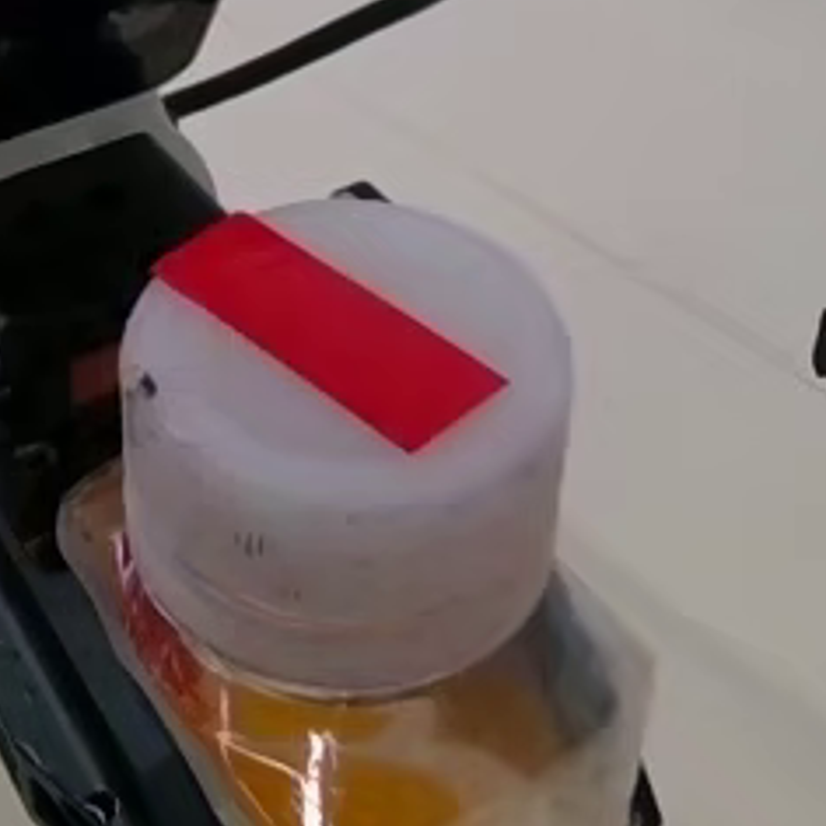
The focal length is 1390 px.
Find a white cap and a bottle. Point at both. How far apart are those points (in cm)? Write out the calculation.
White cap: pixel (330, 558), depth ≈ 11.4 cm
Bottle: pixel (400, 705), depth ≈ 12.6 cm
Offset in the image plane ≈ 1.8 cm
Depth offset = 12.6 − 11.4 = 1.2 cm
Straight-line distance = √(offset in the image plane² + depth offset²) = √(1.8² + 1.2²) = 2.2 cm
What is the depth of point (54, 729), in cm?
13.8
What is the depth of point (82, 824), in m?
0.135
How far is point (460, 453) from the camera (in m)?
0.115
